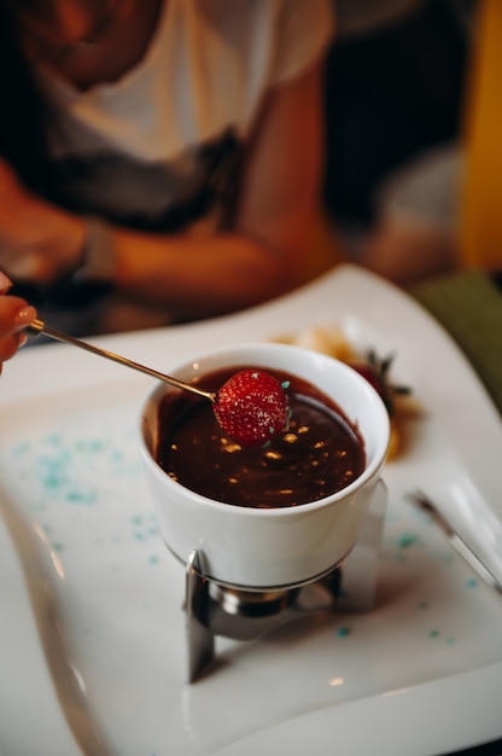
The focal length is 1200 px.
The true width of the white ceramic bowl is 3.9 inches.
